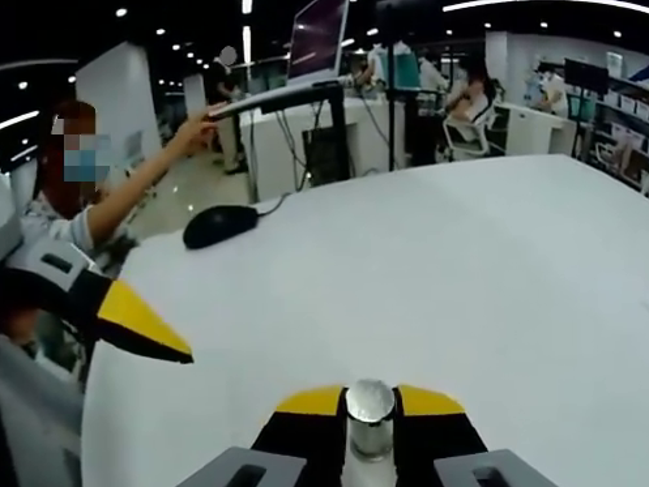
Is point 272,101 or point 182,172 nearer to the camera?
point 272,101

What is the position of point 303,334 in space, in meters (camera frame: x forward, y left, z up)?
(0.202, 0.017, -0.069)

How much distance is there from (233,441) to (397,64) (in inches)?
72.37

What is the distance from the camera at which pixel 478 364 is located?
0.499 feet

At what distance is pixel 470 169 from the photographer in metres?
0.475

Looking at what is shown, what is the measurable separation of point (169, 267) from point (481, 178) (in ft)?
1.685

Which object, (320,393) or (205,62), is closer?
(320,393)

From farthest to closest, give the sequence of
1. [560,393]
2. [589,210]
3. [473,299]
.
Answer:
[589,210] → [473,299] → [560,393]

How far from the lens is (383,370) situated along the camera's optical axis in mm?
165

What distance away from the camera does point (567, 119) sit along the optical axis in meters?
2.180

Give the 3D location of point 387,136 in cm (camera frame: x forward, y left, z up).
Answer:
(179.5, -41.5, 75.4)

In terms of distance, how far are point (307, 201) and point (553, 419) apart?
1.275 feet

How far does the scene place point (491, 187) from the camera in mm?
397

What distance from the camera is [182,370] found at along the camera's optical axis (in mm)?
183

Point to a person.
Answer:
(77, 196)

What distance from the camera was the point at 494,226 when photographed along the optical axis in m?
0.294

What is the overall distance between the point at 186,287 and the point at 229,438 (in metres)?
0.177

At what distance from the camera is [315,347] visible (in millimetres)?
190
